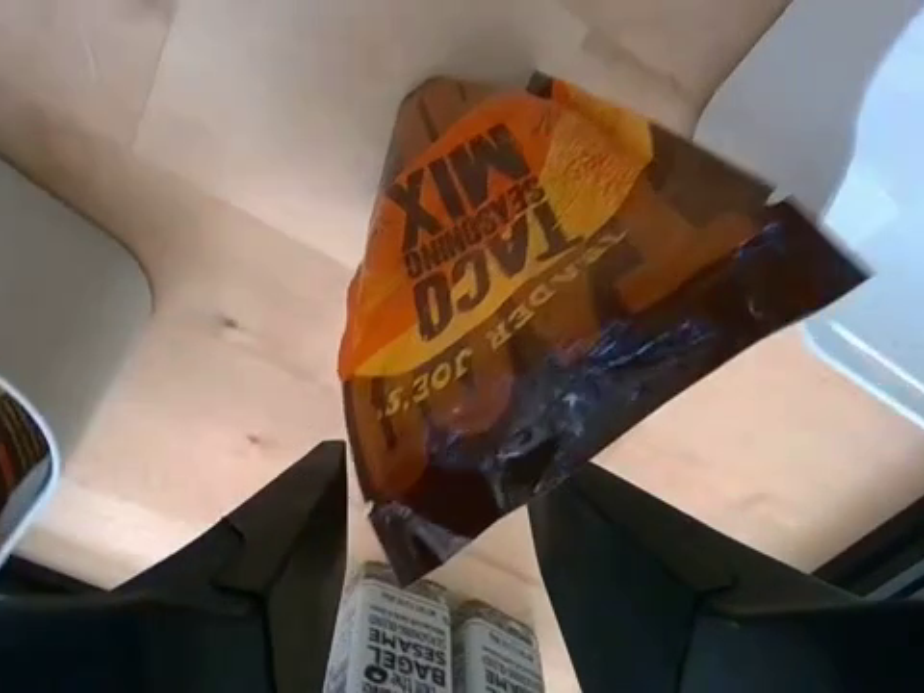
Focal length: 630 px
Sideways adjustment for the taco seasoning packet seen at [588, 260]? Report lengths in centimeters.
1.9 centimeters to the right
